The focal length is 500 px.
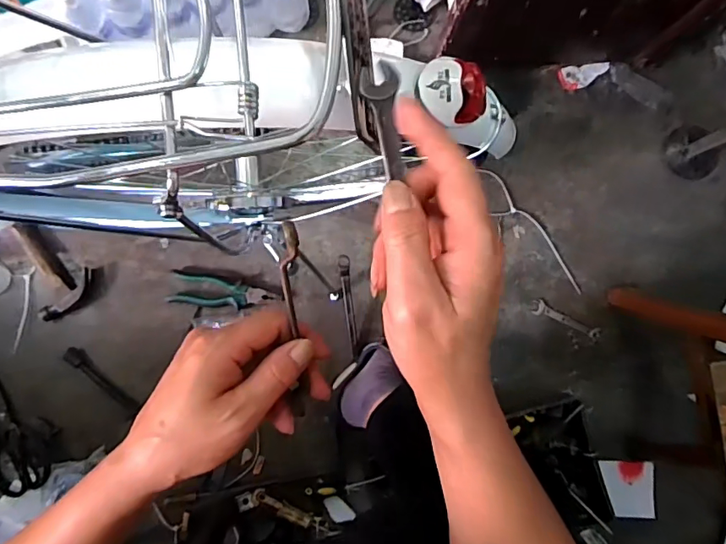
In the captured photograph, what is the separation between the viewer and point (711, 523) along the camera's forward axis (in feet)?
3.009

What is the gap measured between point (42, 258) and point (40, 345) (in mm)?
148

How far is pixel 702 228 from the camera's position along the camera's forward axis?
3.279 feet

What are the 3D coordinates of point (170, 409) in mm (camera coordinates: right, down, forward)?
(-115, 82, 298)

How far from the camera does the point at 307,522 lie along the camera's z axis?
2.782 feet

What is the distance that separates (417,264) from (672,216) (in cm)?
94.4

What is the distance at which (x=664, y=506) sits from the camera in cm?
92.7

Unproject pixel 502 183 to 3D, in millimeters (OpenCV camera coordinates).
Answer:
(265, -168, 951)

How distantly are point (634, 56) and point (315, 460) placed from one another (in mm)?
957

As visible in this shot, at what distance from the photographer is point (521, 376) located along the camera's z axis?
94.1 centimetres

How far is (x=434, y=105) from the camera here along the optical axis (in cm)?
35.0

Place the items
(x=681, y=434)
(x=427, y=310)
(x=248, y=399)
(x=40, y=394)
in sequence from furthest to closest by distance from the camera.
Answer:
(x=681, y=434) > (x=40, y=394) > (x=248, y=399) > (x=427, y=310)

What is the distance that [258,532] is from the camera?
0.841 metres

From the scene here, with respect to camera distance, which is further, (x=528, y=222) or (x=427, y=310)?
(x=528, y=222)

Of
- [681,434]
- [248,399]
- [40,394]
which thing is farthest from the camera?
[681,434]

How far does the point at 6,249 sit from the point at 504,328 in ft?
2.930

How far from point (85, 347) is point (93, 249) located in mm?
171

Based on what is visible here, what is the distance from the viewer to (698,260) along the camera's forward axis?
995 millimetres

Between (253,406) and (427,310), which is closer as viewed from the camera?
(427,310)

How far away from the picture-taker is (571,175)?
94.8 cm

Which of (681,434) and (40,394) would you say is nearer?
(40,394)

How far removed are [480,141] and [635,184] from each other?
0.673 metres

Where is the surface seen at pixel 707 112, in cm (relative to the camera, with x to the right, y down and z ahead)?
(66.0, -30.5, 95.7)
